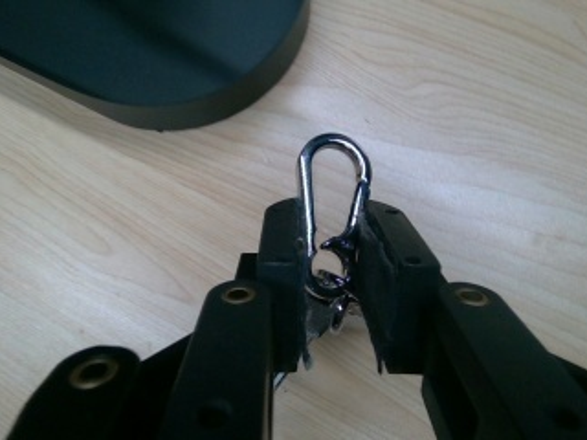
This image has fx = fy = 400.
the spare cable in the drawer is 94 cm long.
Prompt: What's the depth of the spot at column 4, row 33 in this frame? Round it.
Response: 22cm

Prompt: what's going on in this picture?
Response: a black gripper is holding a shiny metal clip above a light wood-grain surface, with a dark rounded object at the top left.

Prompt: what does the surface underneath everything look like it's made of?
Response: light-coloured wood

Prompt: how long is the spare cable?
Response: the spare cable is 94 cm long.

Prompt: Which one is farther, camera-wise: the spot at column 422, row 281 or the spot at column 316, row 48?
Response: the spot at column 316, row 48

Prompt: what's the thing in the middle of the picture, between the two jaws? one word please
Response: carabiner

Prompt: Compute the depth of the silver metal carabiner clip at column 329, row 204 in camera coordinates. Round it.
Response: 20cm

